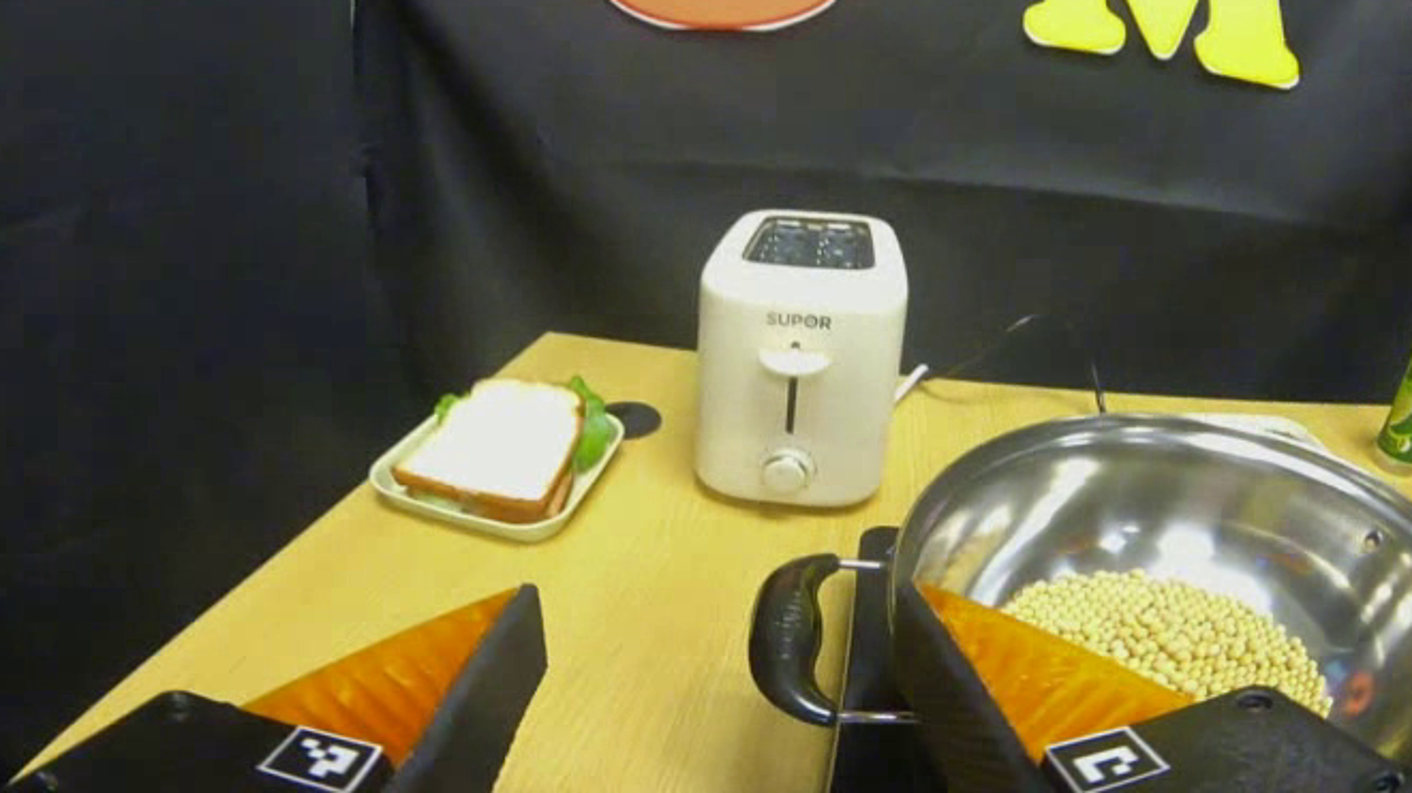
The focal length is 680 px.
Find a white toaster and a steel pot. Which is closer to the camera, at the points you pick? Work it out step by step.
White toaster: pixel (803, 272), depth: about 39.3 cm
Steel pot: pixel (1203, 503), depth: about 28.8 cm
Depths: 28.8 < 39.3
Closer: steel pot
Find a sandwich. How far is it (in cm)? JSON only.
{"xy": [499, 449], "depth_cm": 39.6}
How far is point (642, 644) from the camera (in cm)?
29.2
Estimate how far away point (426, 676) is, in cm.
9.4
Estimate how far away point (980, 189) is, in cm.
64.2
